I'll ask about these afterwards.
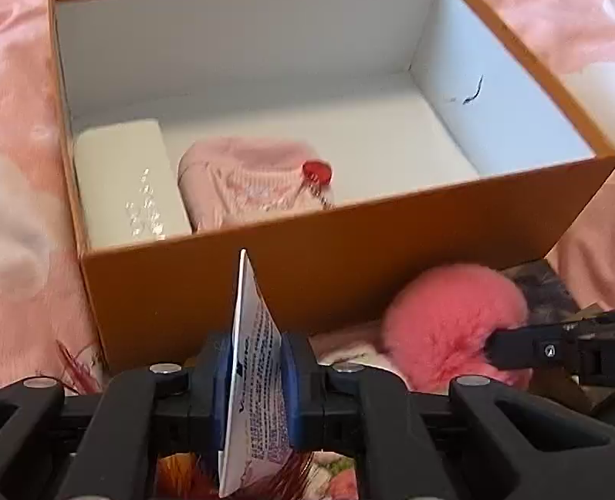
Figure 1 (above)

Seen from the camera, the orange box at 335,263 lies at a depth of 269 mm.
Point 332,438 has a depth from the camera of 101 mm.
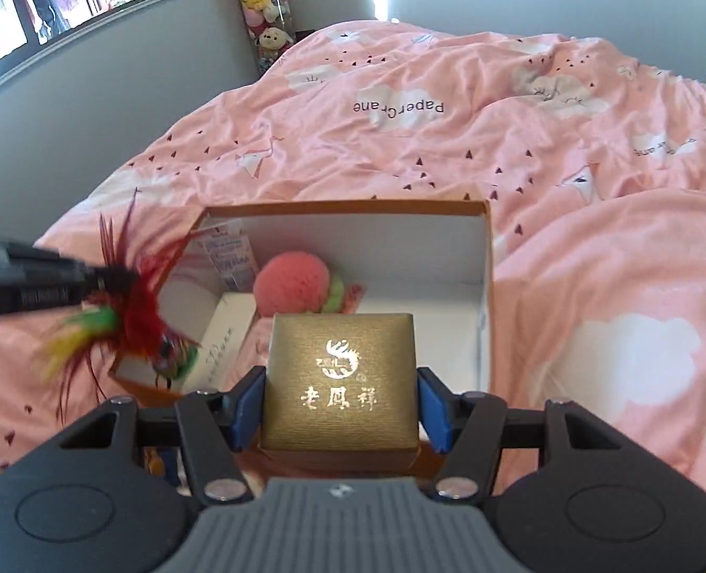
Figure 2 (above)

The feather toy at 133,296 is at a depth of 250 mm.
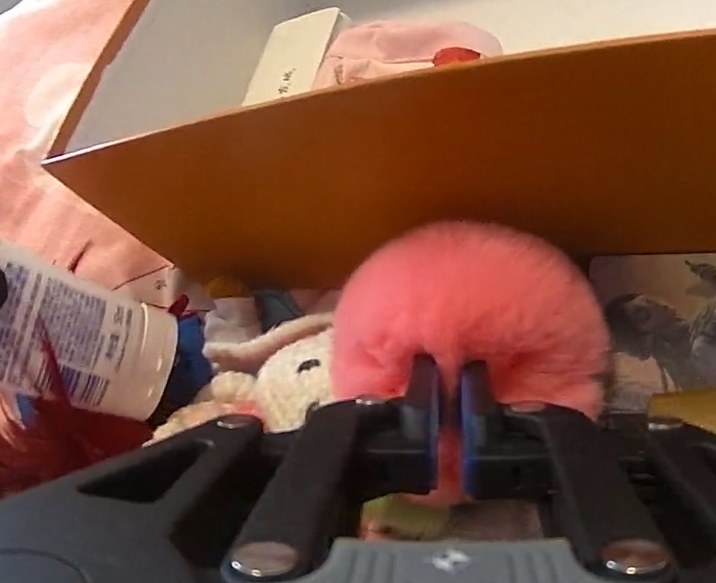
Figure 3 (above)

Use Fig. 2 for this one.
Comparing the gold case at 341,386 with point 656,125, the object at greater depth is point 656,125.
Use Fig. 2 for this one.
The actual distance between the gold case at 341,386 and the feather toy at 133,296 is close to 195 mm.
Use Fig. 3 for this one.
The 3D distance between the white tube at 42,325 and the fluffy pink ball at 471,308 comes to 141 mm.
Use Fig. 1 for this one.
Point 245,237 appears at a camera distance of 227 mm.
